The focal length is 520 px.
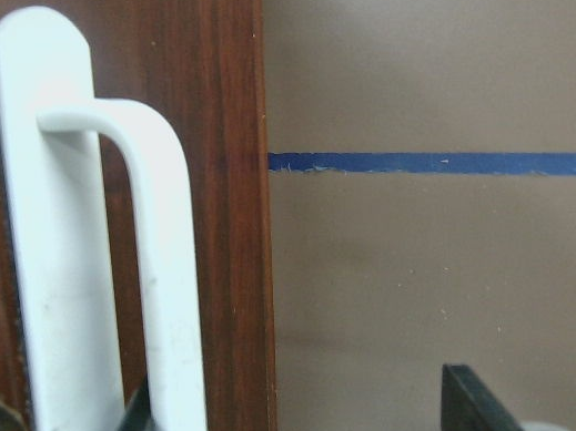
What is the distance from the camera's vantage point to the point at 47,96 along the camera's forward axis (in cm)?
11.3

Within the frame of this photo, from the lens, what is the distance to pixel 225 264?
0.229 meters

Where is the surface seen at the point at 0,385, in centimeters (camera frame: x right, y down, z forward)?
(-6.2, 3.7, 11.0)

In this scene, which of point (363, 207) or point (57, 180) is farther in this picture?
point (363, 207)

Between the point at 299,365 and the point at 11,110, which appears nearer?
the point at 11,110

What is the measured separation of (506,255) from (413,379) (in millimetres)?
78

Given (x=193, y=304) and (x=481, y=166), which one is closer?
(x=193, y=304)

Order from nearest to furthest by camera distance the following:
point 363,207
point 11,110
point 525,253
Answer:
point 11,110 < point 525,253 < point 363,207

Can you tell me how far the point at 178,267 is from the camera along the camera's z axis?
10.7 centimetres

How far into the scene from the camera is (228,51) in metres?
0.223

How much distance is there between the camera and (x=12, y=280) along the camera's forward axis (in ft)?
0.370

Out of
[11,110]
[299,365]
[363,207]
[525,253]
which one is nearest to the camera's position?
[11,110]

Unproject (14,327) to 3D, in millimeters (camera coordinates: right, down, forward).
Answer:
(-61, 25, 113)

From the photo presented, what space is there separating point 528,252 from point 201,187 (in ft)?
0.479

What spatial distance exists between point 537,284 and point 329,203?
0.101 metres

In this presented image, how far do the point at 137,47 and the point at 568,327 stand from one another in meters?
0.212

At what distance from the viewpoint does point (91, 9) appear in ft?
0.452

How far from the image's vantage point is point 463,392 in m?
0.136

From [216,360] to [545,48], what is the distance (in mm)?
192

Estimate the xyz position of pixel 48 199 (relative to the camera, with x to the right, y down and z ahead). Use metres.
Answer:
(-0.054, -0.003, 0.114)

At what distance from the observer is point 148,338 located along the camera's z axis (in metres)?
0.110

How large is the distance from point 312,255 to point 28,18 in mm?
186

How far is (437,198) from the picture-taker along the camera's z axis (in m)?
0.243
